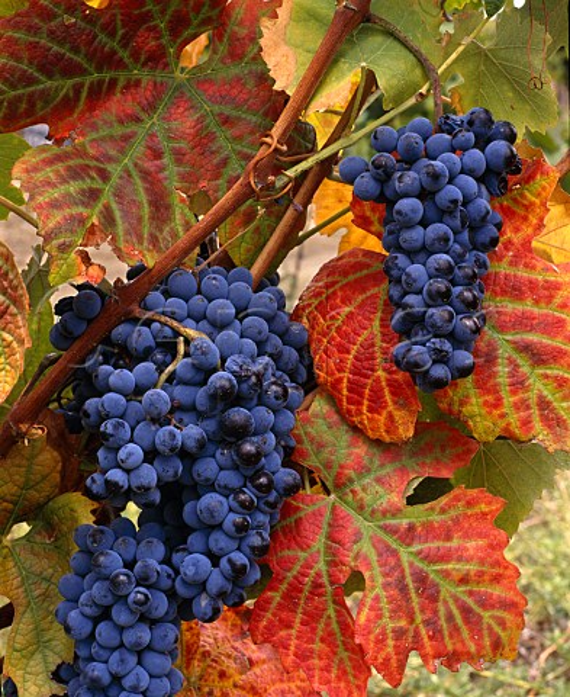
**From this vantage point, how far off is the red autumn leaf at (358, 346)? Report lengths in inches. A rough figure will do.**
The red autumn leaf at (358, 346) sits 30 in from the camera.

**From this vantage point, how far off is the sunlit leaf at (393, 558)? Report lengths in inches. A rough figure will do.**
The sunlit leaf at (393, 558) sits 30 in from the camera.

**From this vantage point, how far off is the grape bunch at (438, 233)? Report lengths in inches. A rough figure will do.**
The grape bunch at (438, 233) sits 27 in from the camera.

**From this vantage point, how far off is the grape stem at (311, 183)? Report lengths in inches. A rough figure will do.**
The grape stem at (311, 183) sits 31 in from the camera.

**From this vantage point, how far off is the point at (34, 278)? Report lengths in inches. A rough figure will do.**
The point at (34, 278) sits 33 in from the camera.

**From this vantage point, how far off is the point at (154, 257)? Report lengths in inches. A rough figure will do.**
The point at (154, 257) sits 29 in from the camera.

